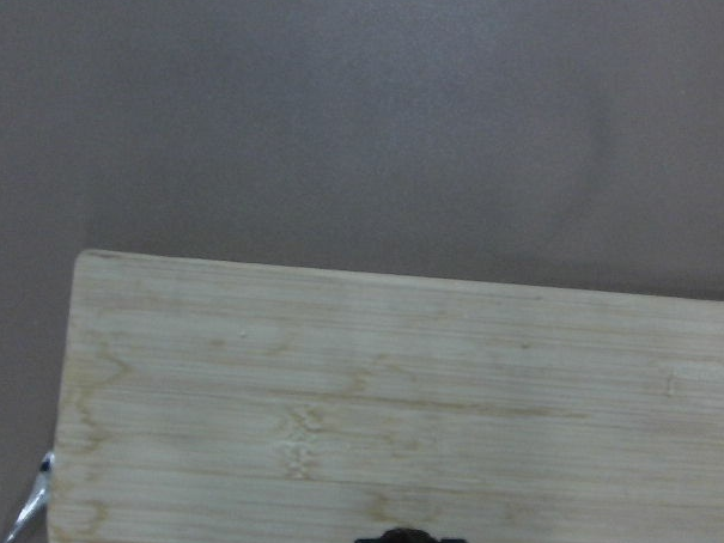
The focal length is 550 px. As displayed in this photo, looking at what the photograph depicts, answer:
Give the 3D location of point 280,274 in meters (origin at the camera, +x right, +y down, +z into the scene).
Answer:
(-0.025, 0.001, 0.172)

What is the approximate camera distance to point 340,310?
17.1 centimetres

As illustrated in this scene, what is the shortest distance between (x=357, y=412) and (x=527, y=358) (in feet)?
0.18

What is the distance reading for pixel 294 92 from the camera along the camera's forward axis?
0.635 ft

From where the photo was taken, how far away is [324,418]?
0.550 feet

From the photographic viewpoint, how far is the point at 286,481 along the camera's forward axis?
0.17 meters

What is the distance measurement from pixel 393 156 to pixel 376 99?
0.02m

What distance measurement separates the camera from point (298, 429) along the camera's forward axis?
167 mm

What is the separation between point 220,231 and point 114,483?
84 mm

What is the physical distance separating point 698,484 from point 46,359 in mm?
213

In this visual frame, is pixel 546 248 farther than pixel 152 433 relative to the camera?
Yes

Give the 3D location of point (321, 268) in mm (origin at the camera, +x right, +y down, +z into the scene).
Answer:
(-14, -1, 189)

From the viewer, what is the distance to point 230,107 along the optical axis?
19.2cm

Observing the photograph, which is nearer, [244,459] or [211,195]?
[244,459]

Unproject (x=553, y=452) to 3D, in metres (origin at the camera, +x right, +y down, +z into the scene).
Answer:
(0.059, 0.056, 0.170)

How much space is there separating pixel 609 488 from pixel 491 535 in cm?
4.0

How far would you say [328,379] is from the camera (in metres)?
0.17

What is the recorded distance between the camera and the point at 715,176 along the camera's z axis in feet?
0.65

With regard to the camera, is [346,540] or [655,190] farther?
[655,190]

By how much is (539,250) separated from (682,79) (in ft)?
0.28

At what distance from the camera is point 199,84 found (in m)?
0.19
